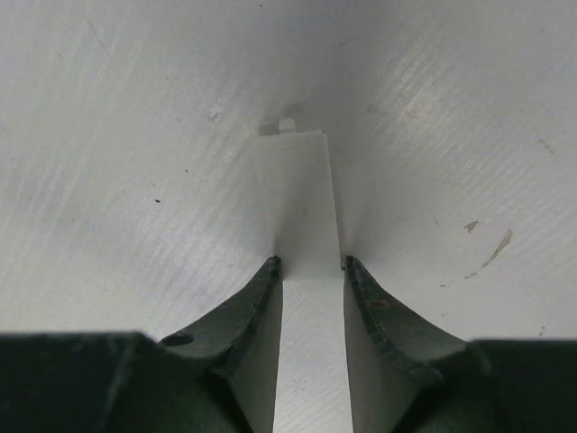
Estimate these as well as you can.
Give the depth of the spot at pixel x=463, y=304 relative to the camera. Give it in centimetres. 15.7 cm
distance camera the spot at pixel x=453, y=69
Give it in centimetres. 10.7 cm
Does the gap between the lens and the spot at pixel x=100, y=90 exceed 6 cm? yes
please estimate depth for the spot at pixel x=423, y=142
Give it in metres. 0.121 m
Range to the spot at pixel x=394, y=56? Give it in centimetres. 10.7 cm
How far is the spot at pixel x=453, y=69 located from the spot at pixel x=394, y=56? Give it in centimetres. 1.8 cm
